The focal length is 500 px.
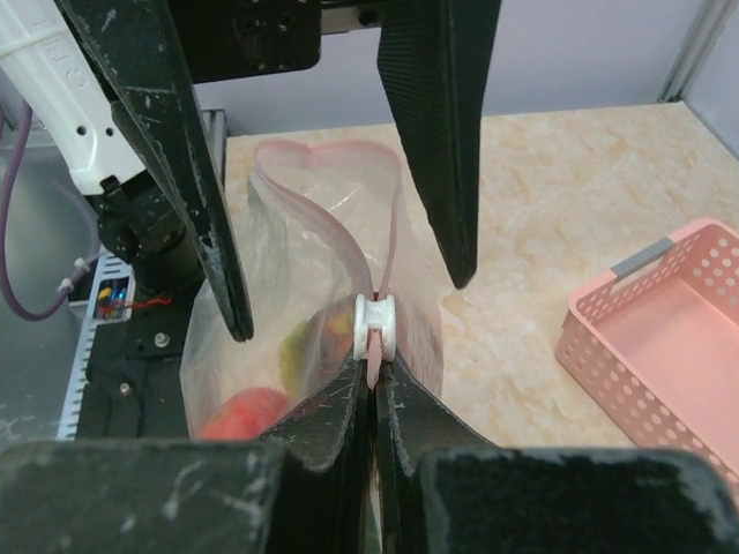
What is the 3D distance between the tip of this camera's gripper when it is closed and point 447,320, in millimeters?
370

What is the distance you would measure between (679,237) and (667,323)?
0.095 meters

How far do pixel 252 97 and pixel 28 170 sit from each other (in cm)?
30.5

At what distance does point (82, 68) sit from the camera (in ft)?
1.231

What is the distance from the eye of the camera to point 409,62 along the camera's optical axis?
0.124 metres

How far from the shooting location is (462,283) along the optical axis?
0.124m

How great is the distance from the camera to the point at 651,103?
32.77 inches

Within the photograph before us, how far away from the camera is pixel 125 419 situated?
1.433 feet

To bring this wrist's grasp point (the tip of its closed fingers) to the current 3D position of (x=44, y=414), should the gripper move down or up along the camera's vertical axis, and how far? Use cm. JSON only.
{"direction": "down", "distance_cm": 10.0}

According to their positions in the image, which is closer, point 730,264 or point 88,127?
point 88,127

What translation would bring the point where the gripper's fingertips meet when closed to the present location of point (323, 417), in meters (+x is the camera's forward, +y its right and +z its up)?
(-0.062, -0.010, -0.003)

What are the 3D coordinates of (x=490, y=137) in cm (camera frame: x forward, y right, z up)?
(70.3, 17.2, 19.7)

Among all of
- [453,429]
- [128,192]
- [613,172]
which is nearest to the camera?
[453,429]

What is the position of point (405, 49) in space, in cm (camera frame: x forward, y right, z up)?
(12.4, 0.9, 5.7)

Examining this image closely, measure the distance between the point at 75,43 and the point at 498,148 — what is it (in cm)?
50.6

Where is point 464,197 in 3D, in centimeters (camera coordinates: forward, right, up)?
(11.4, 2.2, 1.8)

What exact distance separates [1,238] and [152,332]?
14.8 centimetres

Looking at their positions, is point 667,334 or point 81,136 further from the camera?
point 667,334

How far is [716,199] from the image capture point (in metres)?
0.627

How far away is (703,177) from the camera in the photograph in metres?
0.656

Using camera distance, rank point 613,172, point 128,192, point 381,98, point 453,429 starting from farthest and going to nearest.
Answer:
point 381,98 → point 613,172 → point 128,192 → point 453,429

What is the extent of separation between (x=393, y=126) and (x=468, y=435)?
0.688 meters

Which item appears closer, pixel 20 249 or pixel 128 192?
pixel 128 192

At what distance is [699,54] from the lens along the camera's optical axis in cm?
74.8

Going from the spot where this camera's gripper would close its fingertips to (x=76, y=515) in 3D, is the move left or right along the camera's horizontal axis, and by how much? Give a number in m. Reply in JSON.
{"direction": "left", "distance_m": 0.020}

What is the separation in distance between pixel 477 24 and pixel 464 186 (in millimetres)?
33

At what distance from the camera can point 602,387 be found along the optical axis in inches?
17.00
